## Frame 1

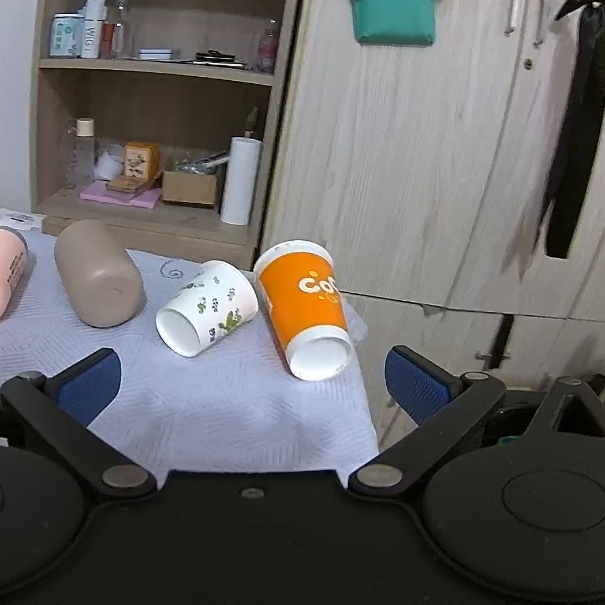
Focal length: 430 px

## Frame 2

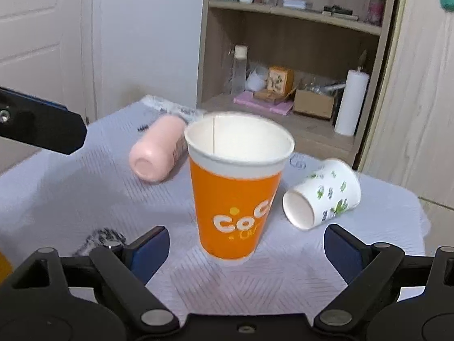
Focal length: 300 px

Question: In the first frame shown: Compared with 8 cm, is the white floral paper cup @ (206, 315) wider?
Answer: No.

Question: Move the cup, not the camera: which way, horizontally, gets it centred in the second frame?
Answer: Left.

